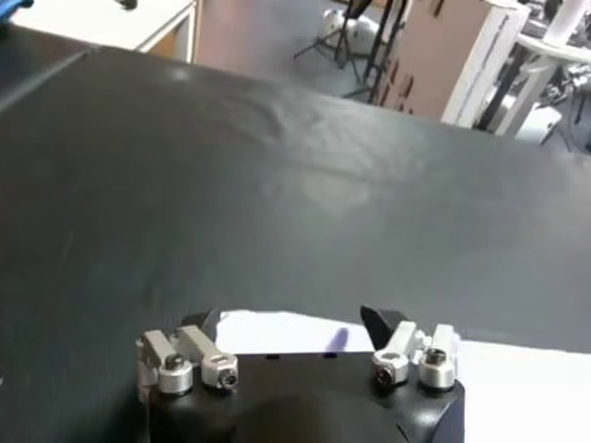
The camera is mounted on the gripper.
**Question:** Need the camera-distance difference: the point at (71, 106) minus the point at (36, 314). In millimeters, please. Just the number.
**Answer:** 173

**Question:** How far off is the point at (211, 379) from whoever took this picture? In millimeters, please. Just the number.
**Answer:** 152

**Question:** I want the depth gap: how far behind the point at (3, 336) is the point at (258, 242)? In millimeters, please. Just the number.
**Answer:** 100

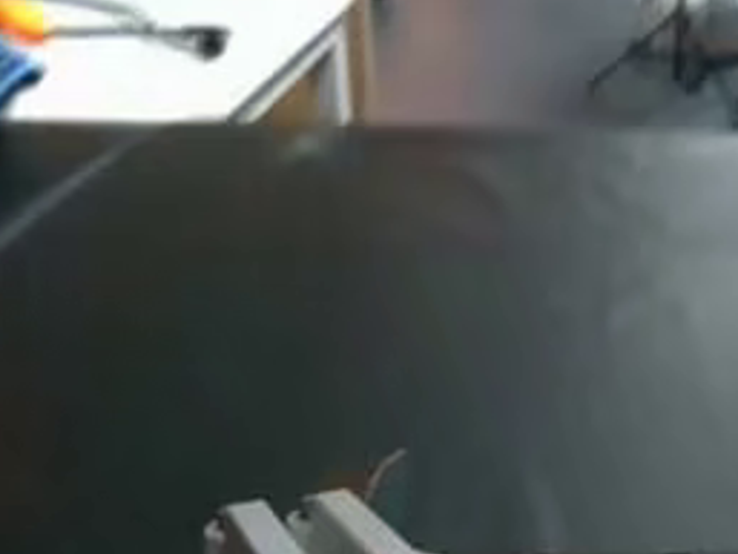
**Question:** Need the camera-distance difference: the point at (653, 93) minus the point at (300, 452). In millimeters, please. Just the number.
**Answer:** 3107

**Question:** How far off is the point at (142, 285) from whoever took this picture? In millimeters, please. Just the number.
**Answer:** 506

**Question:** I want the depth gap: how far behind the point at (325, 245) is the point at (598, 101)? In millimeters, please. Just the number.
**Answer:** 2895

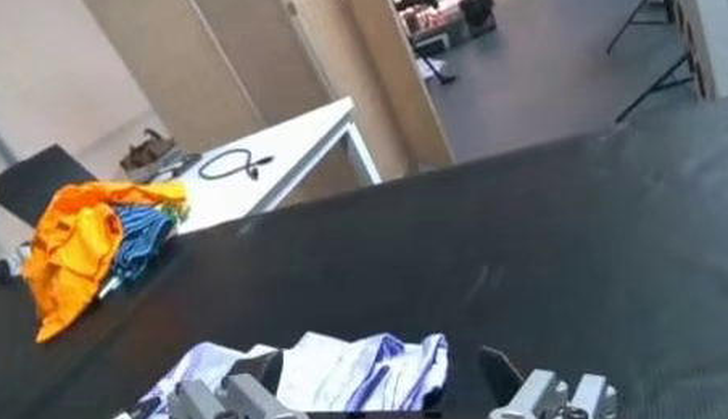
**Question:** How far off is the point at (657, 141) from whoever took this picture? In millimeters, please. Just the number.
**Answer:** 517

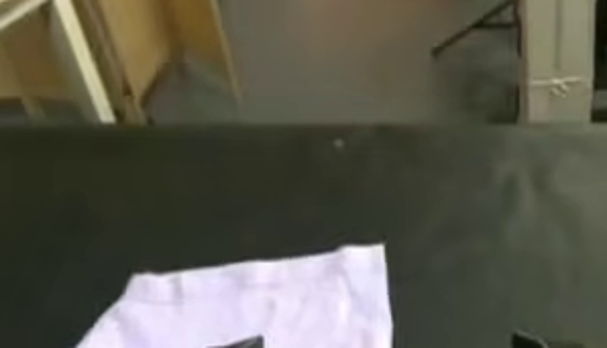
**Question:** How far off is the point at (210, 102) from whoever took this picture? In millimeters, please. Just the number.
**Answer:** 2441

